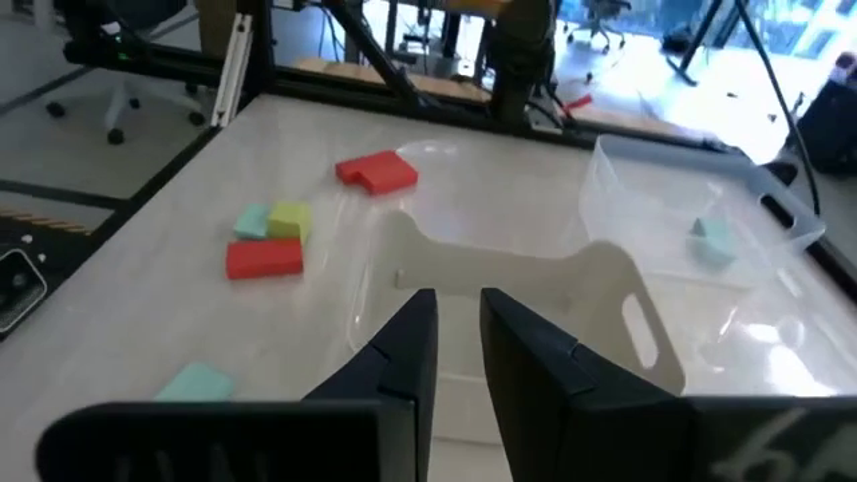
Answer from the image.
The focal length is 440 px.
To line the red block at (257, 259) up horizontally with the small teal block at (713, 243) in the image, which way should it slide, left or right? right
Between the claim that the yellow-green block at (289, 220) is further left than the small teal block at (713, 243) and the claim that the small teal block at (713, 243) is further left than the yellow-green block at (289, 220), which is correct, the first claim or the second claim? the first claim
